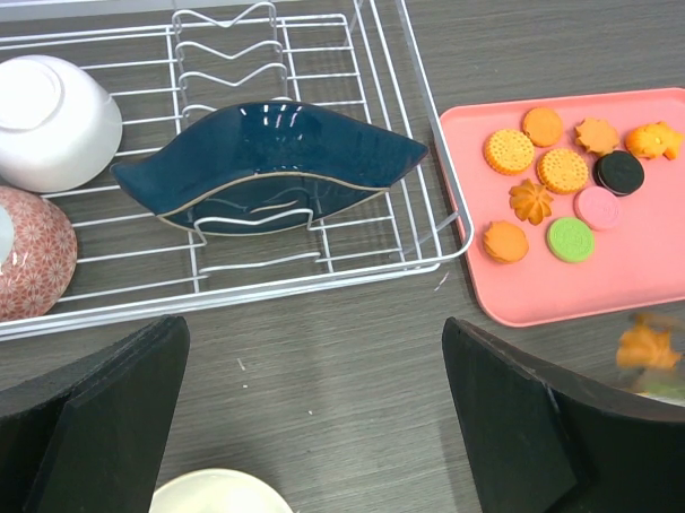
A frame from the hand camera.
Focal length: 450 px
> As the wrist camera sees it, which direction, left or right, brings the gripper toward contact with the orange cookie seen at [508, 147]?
right
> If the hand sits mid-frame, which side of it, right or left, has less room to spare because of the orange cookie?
right
